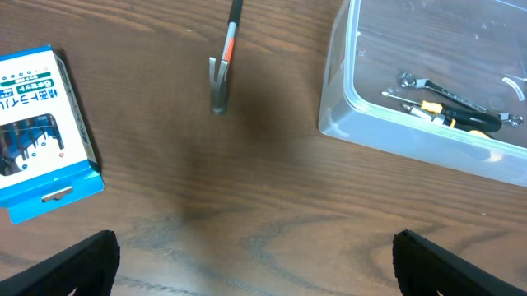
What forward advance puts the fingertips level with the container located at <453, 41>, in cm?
32.5
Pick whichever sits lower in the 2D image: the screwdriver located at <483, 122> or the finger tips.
the finger tips
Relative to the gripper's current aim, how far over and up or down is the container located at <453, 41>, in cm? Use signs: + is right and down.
+26.1, -4.4
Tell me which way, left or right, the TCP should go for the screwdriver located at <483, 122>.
right
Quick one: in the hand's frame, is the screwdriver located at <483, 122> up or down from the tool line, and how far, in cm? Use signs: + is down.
+3.9
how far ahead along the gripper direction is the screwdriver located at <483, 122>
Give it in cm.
22.9
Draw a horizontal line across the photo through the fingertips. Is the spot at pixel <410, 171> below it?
no
